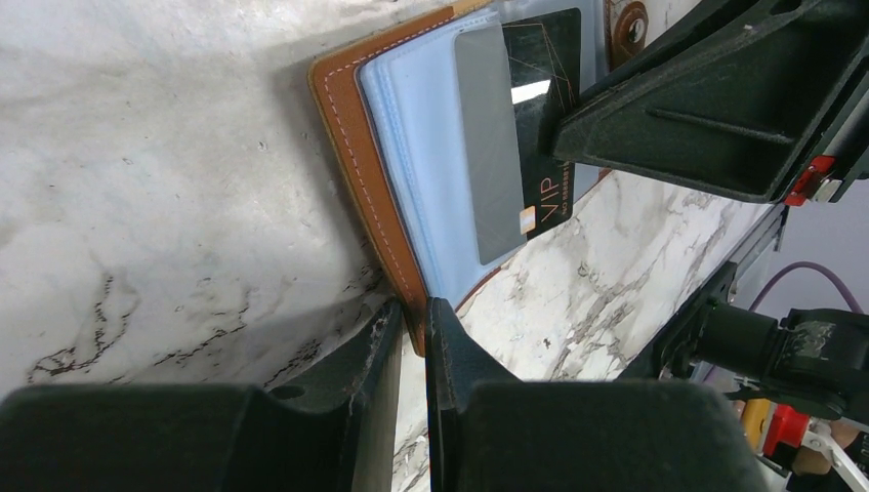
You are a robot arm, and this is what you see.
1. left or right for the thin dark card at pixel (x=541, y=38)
right
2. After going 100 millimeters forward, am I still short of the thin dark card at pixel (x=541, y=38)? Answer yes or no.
no
